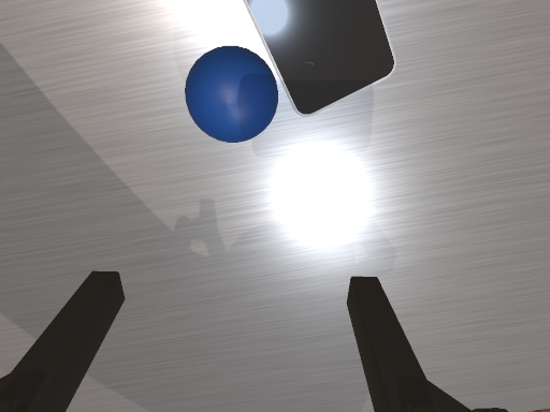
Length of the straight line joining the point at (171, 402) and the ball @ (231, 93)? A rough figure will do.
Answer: 35 centimeters.
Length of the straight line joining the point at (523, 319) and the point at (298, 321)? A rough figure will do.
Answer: 22 centimeters.
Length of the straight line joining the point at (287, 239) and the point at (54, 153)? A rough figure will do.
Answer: 18 centimeters.
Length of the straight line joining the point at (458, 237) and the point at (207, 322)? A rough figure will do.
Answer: 23 centimeters.
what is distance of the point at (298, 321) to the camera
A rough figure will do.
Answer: 33 centimeters.
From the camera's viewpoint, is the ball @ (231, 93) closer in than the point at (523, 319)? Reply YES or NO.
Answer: YES.
